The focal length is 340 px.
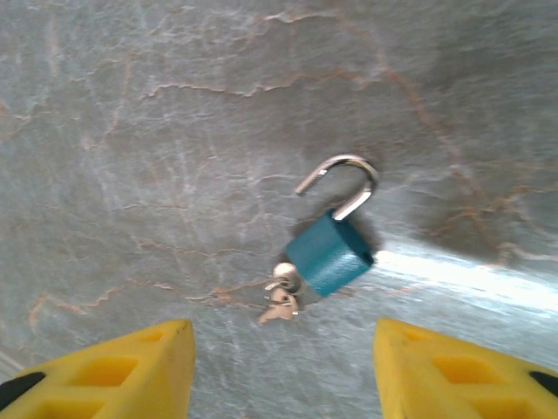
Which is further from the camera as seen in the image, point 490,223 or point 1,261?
point 1,261

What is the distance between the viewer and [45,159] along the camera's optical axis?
0.202 m

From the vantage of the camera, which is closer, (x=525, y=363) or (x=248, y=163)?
(x=525, y=363)

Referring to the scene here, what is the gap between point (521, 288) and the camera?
0.338 feet

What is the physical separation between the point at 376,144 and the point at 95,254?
7.48 inches

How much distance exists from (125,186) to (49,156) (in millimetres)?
64

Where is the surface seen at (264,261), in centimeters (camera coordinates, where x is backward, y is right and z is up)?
(-14.9, -0.8, -2.4)

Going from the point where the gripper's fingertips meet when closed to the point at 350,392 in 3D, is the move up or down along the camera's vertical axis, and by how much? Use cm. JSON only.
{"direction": "down", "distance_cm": 4.9}

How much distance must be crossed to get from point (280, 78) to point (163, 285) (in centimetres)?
13.4

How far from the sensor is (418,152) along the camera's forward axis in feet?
0.338

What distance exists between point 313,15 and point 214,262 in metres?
0.113

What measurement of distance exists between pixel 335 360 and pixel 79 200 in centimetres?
16.8

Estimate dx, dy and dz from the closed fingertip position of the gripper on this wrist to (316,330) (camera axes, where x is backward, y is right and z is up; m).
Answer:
(-0.056, 0.014, -0.019)

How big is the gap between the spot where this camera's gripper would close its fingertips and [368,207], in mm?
51

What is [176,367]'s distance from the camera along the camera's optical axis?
8.0 centimetres

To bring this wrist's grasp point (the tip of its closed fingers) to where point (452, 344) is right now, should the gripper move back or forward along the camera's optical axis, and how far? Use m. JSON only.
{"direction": "back", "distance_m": 0.019}

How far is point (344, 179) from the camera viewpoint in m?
0.117

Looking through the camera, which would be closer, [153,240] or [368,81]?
[368,81]

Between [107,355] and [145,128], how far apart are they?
109 mm

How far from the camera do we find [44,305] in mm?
284

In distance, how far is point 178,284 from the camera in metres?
0.184

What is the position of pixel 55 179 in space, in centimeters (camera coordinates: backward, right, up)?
(-20.6, -13.8, 1.7)

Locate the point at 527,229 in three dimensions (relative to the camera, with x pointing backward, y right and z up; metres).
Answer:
(-0.097, 0.070, -0.006)

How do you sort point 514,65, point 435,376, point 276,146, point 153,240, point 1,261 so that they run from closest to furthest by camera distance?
point 435,376 → point 514,65 → point 276,146 → point 153,240 → point 1,261

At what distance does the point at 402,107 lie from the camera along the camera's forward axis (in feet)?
0.330

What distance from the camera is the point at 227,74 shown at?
124 millimetres

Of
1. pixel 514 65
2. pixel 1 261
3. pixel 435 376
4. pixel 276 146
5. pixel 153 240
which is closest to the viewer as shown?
pixel 435 376
